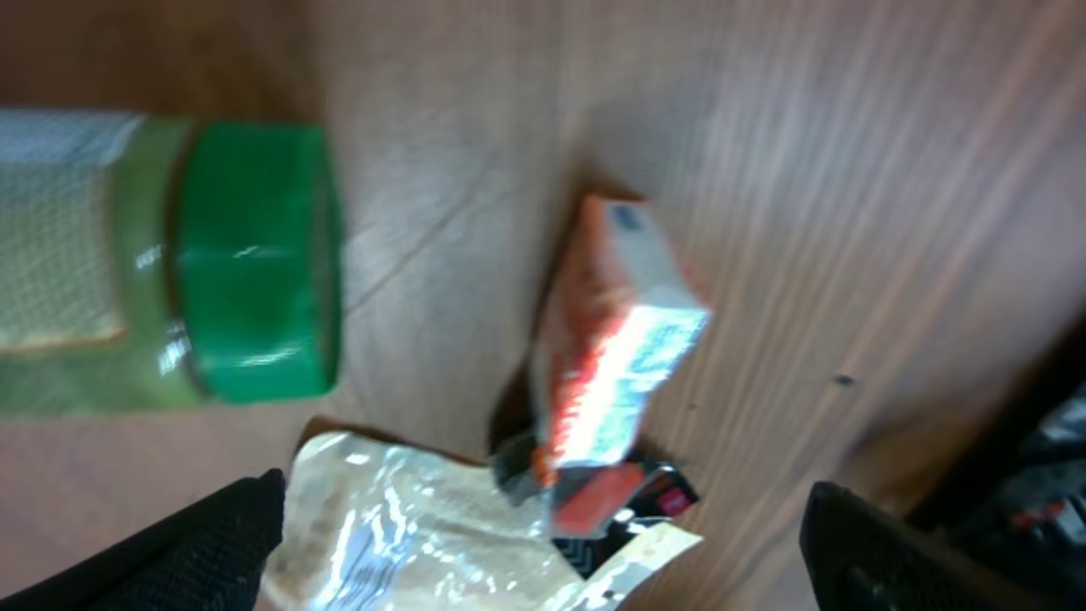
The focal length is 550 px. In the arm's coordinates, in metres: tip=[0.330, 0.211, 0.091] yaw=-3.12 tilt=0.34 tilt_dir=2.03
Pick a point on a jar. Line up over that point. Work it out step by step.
Jar: pixel (172, 213)
Going straight down, the gripper lands at: (488, 194)
Offset right in the image: about -0.060 m
Offset up in the image: about 0.035 m (measured in the arm's xy plane; from this camera angle, the point appears below the landing spot)
Image right, in the arm's axes = (cos(yaw), sin(yaw)) = (cos(-3.12), sin(-3.12)) = (-1.000, -0.022)
Image up, in the arm's axes = (-sin(yaw), cos(yaw)) = (0.022, -1.000)
Move = offset right * image right + offset up * image up = -0.060 * (-1.000, -0.022) + 0.035 * (0.022, -1.000) = (0.061, -0.034) m
Goal = tip + move = (0.330, 0.211) + (0.061, -0.034) = (0.391, 0.177) m
Length of the move = sqrt(0.061^2 + (-0.034)^2) = 0.070 m
Already lined up (within 0.02 m)? 0.070 >= 0.02, so no
